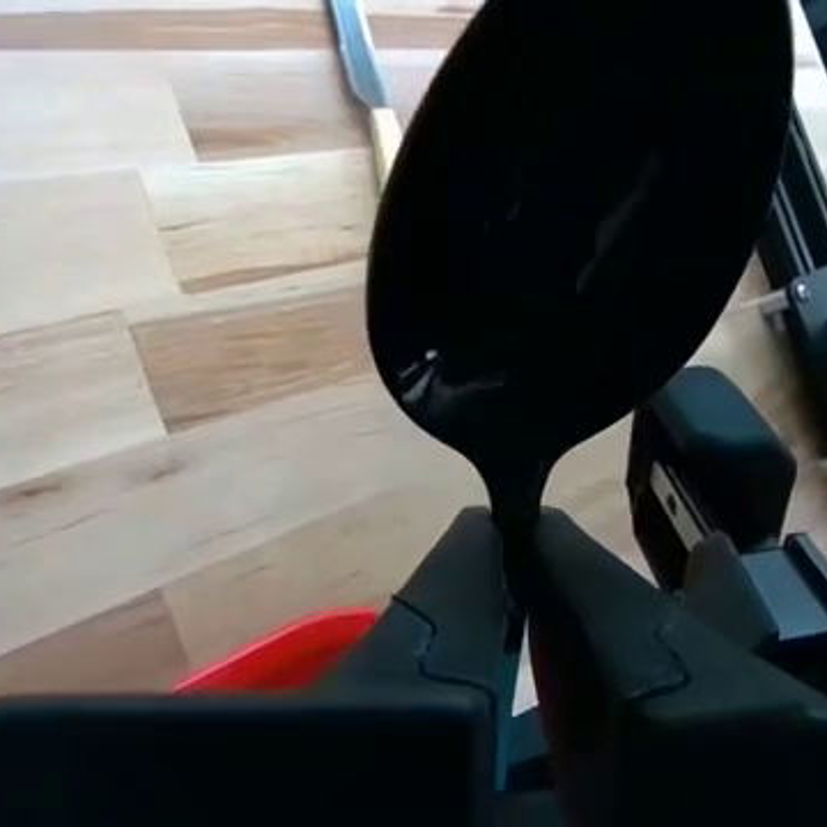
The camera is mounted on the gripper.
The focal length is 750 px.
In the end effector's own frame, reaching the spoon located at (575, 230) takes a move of 0.006 m right, 0.045 m up and 0.002 m forward.
